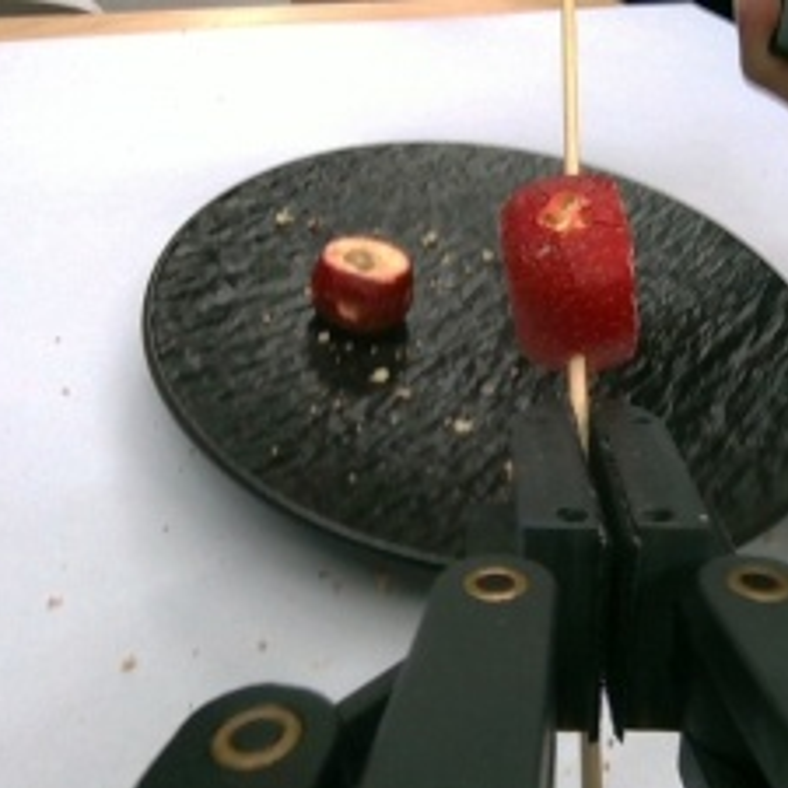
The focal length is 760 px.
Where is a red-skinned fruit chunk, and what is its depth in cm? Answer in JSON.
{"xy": [565, 222], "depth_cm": 10.2}
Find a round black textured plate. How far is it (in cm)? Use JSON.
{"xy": [355, 425], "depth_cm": 20.2}
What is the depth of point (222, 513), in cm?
19.0
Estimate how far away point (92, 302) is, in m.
0.239
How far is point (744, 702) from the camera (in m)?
0.061
